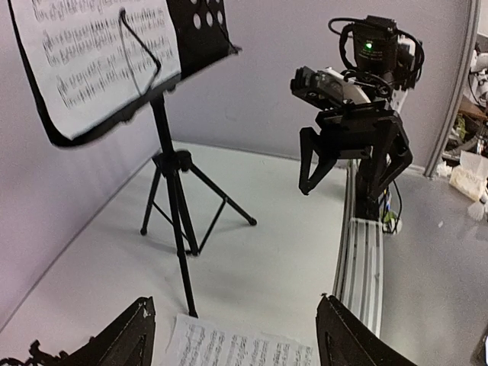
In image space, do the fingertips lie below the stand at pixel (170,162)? Yes
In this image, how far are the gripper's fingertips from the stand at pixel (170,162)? Roughly 33.8 cm
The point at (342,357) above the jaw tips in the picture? No
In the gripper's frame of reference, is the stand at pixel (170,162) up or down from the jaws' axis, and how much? 6.0 cm down
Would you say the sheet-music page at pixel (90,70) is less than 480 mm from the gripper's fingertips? Yes
